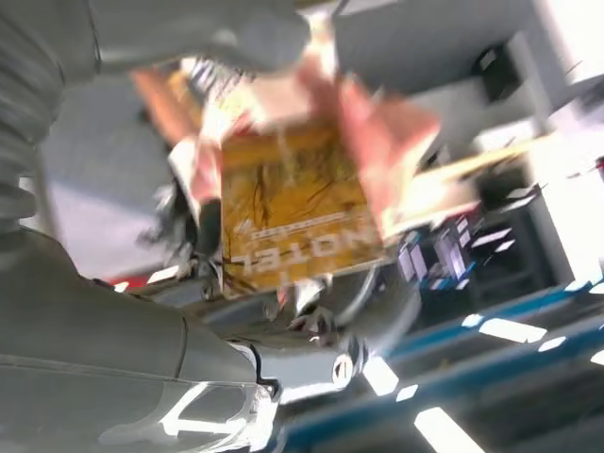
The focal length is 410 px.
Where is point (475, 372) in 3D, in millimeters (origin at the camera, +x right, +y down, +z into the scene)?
(1525, 1284, 3502)

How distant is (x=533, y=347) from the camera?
137.45 inches

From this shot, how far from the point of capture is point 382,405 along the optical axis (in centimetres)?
355.7

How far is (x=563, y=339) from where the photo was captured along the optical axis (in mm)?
3446

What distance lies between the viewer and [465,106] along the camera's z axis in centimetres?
271.0

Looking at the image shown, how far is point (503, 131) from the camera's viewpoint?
8.256 ft

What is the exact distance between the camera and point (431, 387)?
3539mm

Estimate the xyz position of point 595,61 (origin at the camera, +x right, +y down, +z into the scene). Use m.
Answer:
(0.390, -0.219, 0.526)

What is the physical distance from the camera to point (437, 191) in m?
2.823

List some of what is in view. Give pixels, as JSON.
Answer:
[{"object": "yellow hotel card", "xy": [301, 222]}]

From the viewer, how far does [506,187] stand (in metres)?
2.782
